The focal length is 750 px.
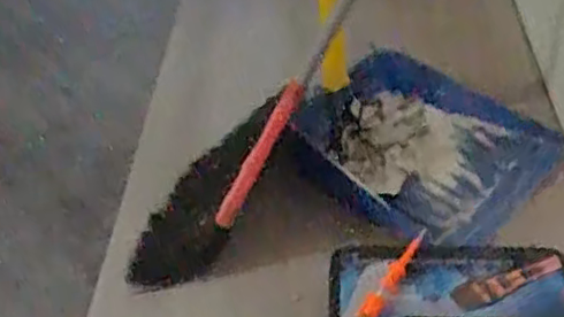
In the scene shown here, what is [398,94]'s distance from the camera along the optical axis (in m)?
1.058

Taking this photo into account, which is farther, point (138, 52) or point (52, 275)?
point (138, 52)

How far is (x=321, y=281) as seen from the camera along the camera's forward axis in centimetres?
83.8

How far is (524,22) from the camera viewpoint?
4.317 ft

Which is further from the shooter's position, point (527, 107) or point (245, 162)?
point (527, 107)

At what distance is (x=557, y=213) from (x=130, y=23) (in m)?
0.616

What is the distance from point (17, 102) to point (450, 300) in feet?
2.260

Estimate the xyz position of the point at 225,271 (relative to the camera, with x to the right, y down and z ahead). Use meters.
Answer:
(-0.068, 0.135, 0.885)

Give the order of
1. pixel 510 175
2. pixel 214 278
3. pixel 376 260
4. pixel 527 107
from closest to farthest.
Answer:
1. pixel 376 260
2. pixel 214 278
3. pixel 510 175
4. pixel 527 107

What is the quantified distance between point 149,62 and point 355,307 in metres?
0.590

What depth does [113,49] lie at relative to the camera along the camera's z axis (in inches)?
42.53

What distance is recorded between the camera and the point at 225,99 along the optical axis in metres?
1.317

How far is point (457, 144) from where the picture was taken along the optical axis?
100.5cm

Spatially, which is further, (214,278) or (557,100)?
(557,100)

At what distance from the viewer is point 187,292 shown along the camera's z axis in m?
0.874

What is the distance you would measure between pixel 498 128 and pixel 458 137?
0.295 feet

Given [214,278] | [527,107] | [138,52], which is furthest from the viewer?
[527,107]

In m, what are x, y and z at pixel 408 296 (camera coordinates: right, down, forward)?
(0.126, 0.139, 0.751)

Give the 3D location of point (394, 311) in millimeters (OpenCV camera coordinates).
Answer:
(111, 152, 742)

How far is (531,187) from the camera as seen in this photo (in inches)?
38.59

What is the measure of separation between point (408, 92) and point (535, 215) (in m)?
0.247

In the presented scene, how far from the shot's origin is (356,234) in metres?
0.841

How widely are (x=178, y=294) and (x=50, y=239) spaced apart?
0.169 meters
